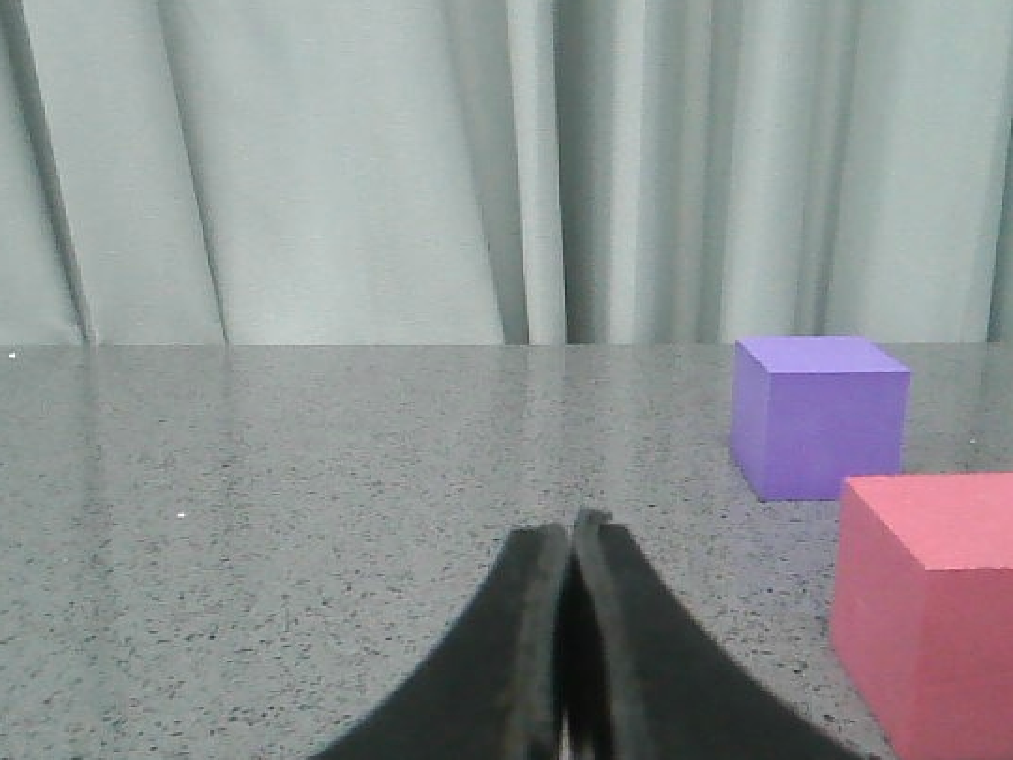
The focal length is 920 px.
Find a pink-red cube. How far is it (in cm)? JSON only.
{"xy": [987, 610], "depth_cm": 23.5}
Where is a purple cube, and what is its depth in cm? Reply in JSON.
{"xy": [816, 400], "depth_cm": 39.3}
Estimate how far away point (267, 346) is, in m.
0.659
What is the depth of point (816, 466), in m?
0.403
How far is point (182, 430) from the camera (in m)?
0.495
